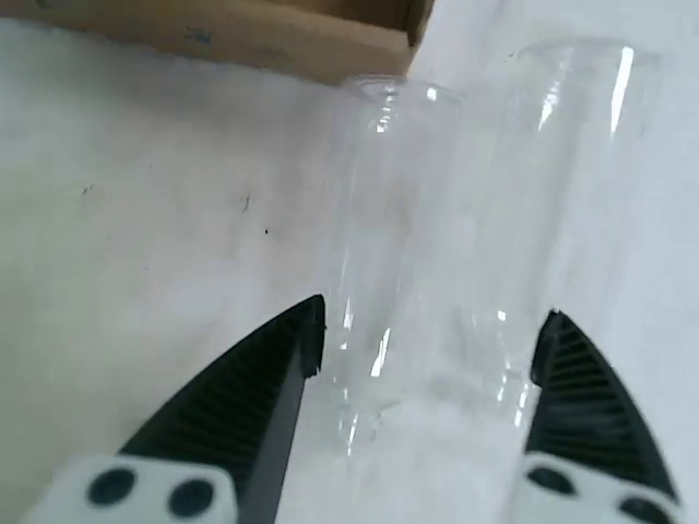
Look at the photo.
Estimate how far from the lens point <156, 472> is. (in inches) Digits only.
3.0
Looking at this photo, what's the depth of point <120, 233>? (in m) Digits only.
0.179
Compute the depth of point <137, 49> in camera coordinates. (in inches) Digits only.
7.1
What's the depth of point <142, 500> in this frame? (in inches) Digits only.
2.8
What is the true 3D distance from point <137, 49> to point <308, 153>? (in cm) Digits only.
7.3
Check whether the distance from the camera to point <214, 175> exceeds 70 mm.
Yes.
